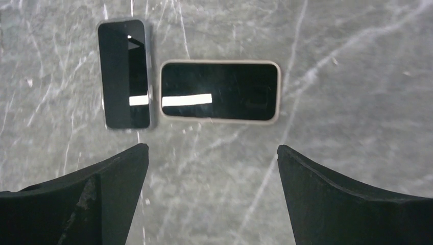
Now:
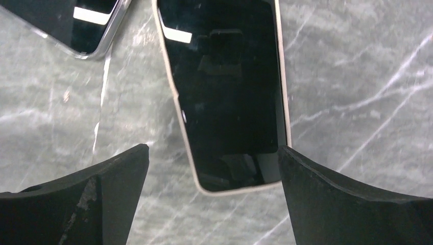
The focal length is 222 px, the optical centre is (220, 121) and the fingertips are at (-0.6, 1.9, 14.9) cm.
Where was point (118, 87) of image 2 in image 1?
[169, 144]
